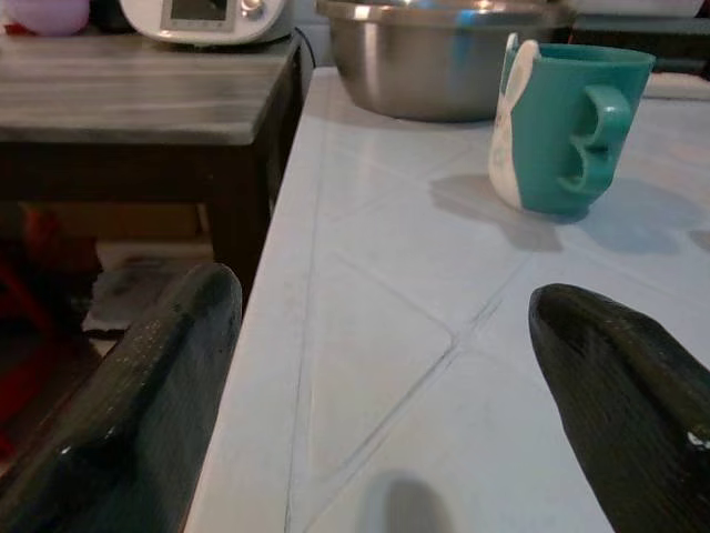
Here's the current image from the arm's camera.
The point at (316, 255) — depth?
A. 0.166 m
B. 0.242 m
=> B
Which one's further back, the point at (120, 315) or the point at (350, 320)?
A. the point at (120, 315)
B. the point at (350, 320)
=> A
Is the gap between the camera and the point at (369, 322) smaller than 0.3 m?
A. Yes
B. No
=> A
